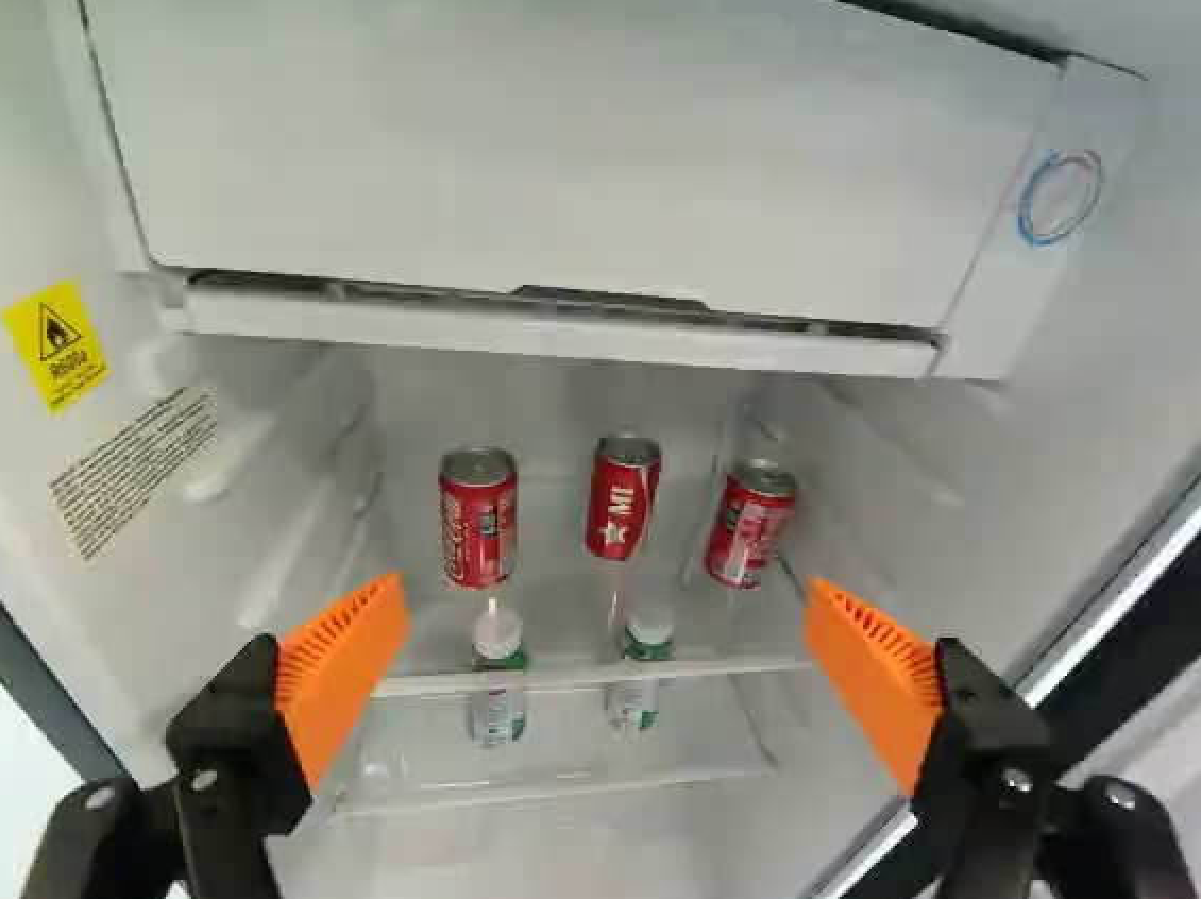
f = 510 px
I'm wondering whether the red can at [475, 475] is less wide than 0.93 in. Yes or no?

No

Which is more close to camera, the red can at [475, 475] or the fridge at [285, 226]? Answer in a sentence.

Between the red can at [475, 475] and the fridge at [285, 226], the one more in the foreground is the fridge.

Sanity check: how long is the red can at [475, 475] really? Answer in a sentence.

A ruler laid along the red can at [475, 475] would read about 4.4 in.

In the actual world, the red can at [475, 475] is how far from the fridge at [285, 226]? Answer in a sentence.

The real-world distance between the red can at [475, 475] and the fridge at [285, 226] is approximately 8.3 in.

